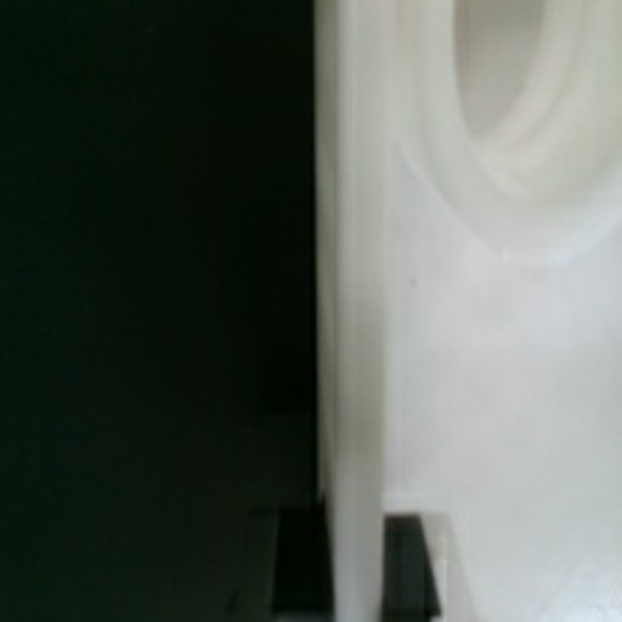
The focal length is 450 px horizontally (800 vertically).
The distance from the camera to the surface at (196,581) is 3.9 inches.
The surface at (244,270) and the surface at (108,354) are 1.1 inches apart.
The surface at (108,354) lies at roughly 3.5 inches from the camera.
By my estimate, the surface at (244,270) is 3.4 inches from the camera.
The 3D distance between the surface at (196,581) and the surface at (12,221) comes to 2.1 inches.
